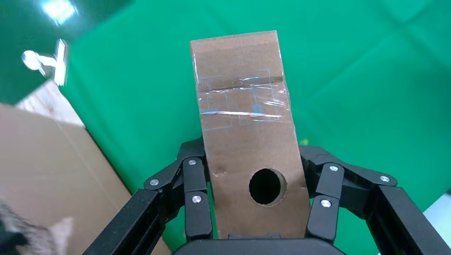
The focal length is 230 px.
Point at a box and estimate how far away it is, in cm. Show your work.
Position in the image: (229, 67)
Endpoints: (205, 145), (295, 131)
Apparent size = sqrt((295 - 205)^2 + (145 - 131)^2) = 91 px
Real size ≈ 5.3 cm
Depth = focal length * real size / apparent size = 230 * 5.3 / 91 = 13.4 cm
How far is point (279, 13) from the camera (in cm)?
41.6
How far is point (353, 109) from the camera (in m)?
0.410
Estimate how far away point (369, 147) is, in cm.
40.6
